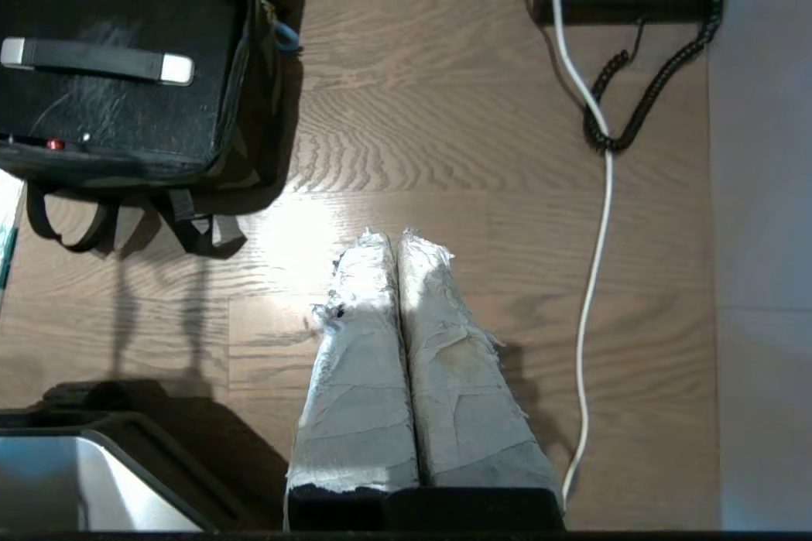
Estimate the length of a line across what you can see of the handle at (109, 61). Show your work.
Real size ≈ 20.1 cm
Opposite edges: (0, 50), (194, 70)
Size in pixels = √((194 - 0)² + (70 - 50)²) = 195 px
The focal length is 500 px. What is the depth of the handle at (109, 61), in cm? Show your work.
Distance from the camera = focal length × real size / size in pixels = 500 × 20.1 / 195 = 51.5 cm
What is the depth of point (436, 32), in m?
0.64
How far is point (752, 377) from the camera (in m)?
0.56
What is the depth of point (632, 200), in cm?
62.2
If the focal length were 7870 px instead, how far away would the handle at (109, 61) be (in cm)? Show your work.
Distance from the camera = focal length × real size / size in pixels = 7870 × 20.1 / 195 = 811.2 cm
